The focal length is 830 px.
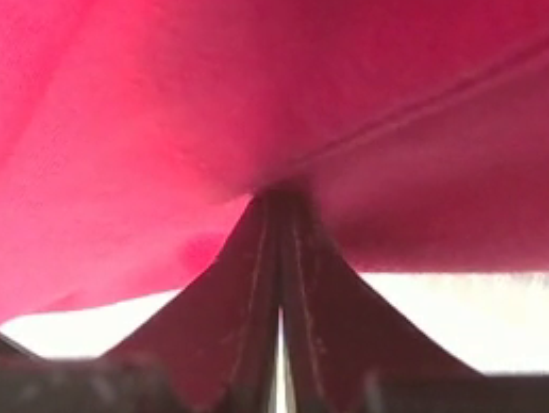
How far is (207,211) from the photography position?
0.151 metres

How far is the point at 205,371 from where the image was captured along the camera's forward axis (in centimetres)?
7.6

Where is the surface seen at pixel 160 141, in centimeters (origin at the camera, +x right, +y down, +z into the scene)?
(-1.9, -1.1, 14.2)

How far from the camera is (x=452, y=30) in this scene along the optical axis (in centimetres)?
9.3

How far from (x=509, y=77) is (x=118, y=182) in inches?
3.29

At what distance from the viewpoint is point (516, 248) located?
11.9cm

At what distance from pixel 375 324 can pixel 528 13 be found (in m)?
0.036

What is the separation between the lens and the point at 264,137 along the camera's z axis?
0.417ft

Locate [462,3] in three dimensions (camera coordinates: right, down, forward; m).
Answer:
(0.021, -0.022, 0.089)

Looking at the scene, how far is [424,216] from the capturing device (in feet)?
0.410

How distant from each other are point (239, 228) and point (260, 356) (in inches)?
1.68

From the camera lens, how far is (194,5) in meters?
0.115

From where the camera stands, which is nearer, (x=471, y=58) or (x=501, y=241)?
(x=471, y=58)

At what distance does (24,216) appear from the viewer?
0.179 metres

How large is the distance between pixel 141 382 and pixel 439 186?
0.089 metres

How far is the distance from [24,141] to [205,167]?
0.045 m

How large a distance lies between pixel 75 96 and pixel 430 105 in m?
0.070

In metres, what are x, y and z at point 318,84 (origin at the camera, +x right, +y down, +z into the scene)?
(0.006, -0.017, 0.112)

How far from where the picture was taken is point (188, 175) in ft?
0.475
